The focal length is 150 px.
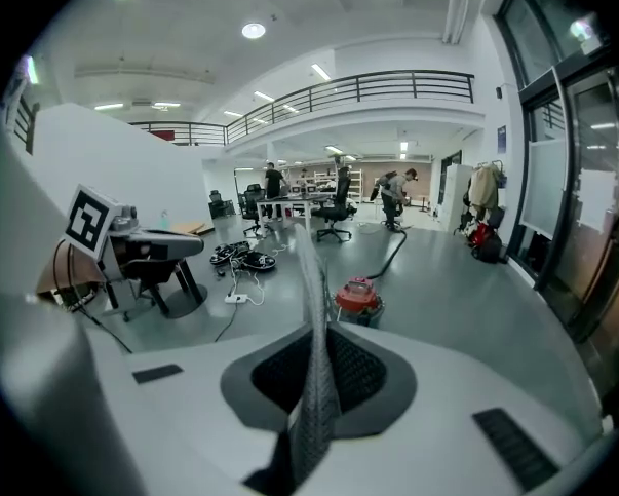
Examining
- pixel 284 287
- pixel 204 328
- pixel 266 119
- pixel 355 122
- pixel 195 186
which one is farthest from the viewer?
pixel 266 119

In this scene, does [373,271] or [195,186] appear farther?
[195,186]

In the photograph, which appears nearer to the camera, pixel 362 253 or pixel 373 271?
pixel 373 271

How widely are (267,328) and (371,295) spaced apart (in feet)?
2.764

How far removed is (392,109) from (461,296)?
12.067 ft

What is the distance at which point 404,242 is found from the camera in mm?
2392

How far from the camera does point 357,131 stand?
138.02 inches

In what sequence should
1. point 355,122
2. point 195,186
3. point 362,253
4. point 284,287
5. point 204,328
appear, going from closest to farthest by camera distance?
point 204,328
point 284,287
point 362,253
point 355,122
point 195,186

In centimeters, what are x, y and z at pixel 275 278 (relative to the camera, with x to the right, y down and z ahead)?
(-39.2, 35.5, 175.5)

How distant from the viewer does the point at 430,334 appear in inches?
33.53

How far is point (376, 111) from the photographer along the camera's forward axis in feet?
8.270

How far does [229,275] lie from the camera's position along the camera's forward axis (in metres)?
1.880

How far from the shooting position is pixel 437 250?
204.3 centimetres

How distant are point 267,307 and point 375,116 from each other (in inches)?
160.05

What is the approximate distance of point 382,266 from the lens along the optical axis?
5.860 feet

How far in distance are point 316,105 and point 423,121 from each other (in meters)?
2.669

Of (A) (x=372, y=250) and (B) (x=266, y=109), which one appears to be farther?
(B) (x=266, y=109)

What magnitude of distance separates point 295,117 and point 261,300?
4.449 meters

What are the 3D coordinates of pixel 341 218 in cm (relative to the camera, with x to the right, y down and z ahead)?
(52.7, -49.7, 250.1)

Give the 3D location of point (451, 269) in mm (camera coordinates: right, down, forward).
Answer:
(1816, 288, 1527)

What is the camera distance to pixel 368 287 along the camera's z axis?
79.8 centimetres

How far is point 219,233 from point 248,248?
1.854 m

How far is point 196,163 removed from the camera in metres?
3.373
